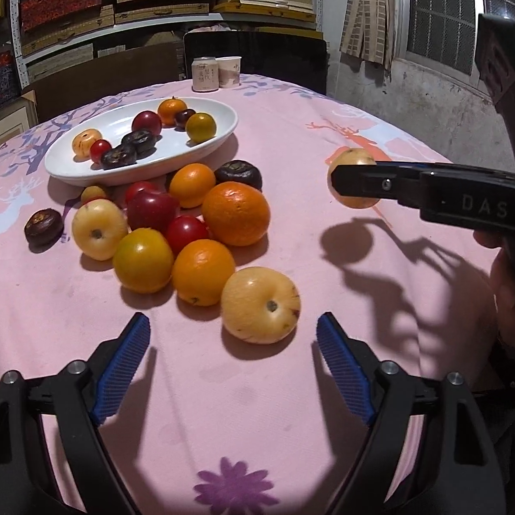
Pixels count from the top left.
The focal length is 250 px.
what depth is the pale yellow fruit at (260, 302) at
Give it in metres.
The pale yellow fruit at (260, 302) has a depth from the camera of 0.116 m.
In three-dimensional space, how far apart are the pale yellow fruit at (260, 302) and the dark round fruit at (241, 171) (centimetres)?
As the crow flies, the pale yellow fruit at (260, 302) to the dark round fruit at (241, 171) is 13.7 cm.
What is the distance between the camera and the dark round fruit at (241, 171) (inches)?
The z-distance from the camera to the dark round fruit at (241, 171) is 8.5 in.
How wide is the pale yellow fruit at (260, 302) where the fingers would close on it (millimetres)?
Width-wise, the pale yellow fruit at (260, 302) comes in at 38 mm.
